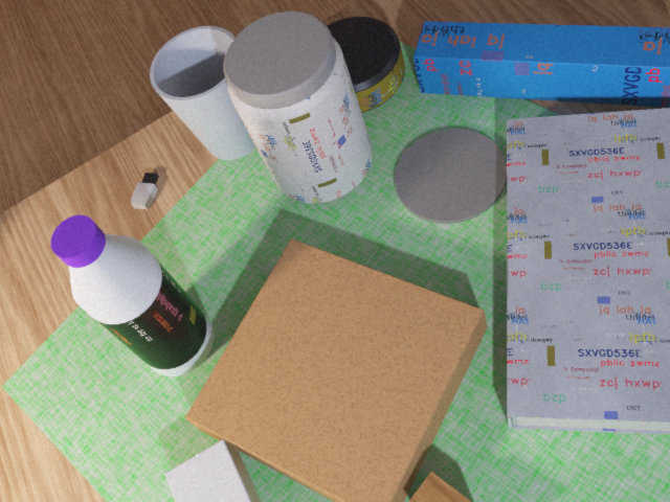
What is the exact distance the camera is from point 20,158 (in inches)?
77.59

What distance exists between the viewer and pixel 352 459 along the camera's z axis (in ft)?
1.68

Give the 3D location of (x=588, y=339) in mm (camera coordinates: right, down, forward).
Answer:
(161, 56, 523)

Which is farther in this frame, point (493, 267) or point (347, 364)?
point (493, 267)

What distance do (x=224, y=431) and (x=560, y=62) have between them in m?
0.36

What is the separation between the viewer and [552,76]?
624 millimetres

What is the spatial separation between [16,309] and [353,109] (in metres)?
0.33

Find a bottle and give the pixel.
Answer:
[133,296]

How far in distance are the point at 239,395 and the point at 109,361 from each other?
13.4 centimetres

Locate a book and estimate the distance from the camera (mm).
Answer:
(623, 271), 540 mm

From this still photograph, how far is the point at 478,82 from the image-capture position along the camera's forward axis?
65.1 centimetres

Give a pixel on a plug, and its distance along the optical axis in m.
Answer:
[144,191], 0.690 m

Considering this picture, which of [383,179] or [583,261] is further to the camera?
[383,179]

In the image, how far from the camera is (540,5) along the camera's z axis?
70.1 centimetres

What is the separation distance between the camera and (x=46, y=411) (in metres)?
0.62

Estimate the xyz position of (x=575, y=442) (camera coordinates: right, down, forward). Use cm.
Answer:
(15.1, 12.1, 51.9)

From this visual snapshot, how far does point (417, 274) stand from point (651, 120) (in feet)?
0.65

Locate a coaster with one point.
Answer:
[450,176]

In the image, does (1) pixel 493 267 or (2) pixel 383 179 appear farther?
(2) pixel 383 179

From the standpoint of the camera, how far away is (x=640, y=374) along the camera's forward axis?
0.51m

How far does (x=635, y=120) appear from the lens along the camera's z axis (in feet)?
1.95
